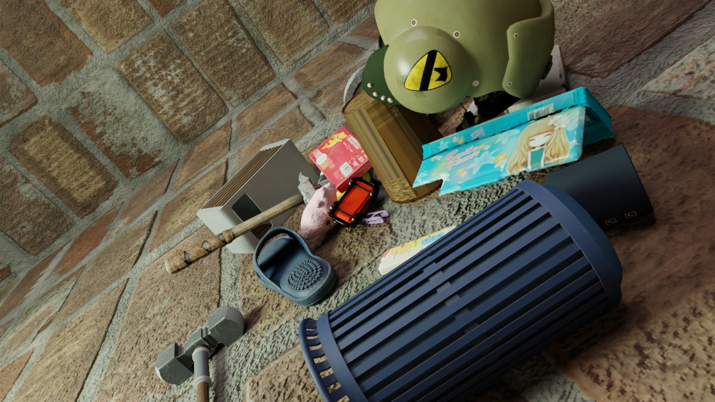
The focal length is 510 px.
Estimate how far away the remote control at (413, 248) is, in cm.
66.8
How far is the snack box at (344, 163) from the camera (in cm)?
93.9
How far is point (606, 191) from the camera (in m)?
0.492
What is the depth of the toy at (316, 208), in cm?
87.2
